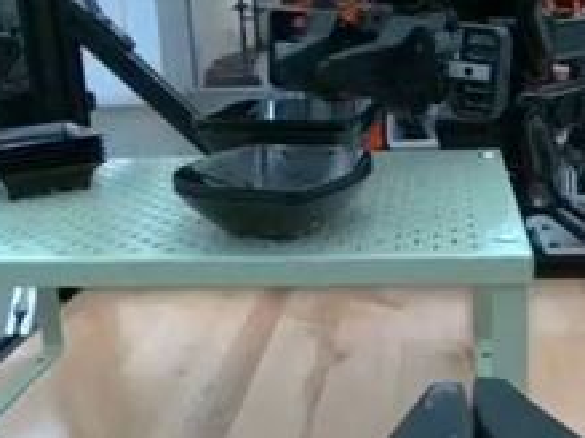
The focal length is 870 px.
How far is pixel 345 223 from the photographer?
0.400m

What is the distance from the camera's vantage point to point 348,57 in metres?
0.515

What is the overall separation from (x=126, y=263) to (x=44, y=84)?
409mm

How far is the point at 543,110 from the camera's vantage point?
67.2 cm

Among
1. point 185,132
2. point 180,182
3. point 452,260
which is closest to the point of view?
point 452,260

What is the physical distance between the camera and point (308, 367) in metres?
0.573

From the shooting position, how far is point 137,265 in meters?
0.364

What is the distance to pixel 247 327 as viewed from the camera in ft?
2.138

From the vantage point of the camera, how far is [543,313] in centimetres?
62.8

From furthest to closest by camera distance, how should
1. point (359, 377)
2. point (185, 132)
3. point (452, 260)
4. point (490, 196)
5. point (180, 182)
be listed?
point (185, 132) > point (359, 377) > point (490, 196) > point (180, 182) > point (452, 260)

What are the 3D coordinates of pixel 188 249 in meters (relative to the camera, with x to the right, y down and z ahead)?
(-0.043, 0.014, 0.374)

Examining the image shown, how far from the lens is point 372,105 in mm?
523

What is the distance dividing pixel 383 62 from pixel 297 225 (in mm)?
186

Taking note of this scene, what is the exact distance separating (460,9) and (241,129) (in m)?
0.253

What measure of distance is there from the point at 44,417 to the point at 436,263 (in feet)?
0.977

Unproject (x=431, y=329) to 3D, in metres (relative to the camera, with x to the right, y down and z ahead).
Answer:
(0.103, 0.081, 0.618)

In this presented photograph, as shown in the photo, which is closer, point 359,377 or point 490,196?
point 490,196

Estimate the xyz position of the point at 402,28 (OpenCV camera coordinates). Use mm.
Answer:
(71, -120, 546)

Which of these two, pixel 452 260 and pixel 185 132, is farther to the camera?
pixel 185 132

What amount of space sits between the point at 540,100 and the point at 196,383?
0.342 metres

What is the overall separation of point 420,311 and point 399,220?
0.906 ft

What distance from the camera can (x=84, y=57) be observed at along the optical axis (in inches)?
28.82

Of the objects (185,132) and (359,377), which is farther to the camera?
(185,132)
